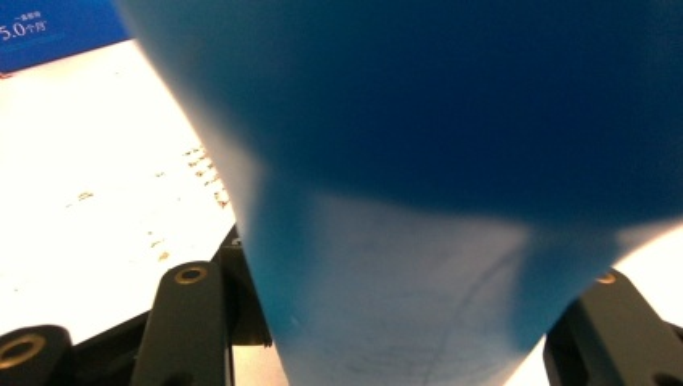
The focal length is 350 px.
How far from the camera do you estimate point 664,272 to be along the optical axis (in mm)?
183

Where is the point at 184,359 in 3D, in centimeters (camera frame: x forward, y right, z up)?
(5.5, -2.5, -2.6)

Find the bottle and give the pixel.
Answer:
[419,200]

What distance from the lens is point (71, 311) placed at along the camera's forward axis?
16.6 centimetres

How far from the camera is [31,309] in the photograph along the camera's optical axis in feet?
0.547

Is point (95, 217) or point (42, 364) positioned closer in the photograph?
point (42, 364)

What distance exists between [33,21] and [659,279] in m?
0.476

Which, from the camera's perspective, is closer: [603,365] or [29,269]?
[603,365]

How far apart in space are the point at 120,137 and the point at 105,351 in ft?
0.744

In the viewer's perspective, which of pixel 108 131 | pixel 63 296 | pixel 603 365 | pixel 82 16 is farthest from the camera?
pixel 82 16

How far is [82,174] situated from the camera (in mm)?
224

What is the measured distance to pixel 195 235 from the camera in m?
0.195

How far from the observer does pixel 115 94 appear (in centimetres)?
28.4

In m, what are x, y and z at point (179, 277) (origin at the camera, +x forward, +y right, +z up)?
(0.075, -0.035, -0.018)

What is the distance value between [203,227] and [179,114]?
113 mm

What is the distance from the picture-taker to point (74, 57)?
12.67 inches

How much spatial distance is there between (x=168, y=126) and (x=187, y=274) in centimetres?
21.3

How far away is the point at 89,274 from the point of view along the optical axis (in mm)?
179
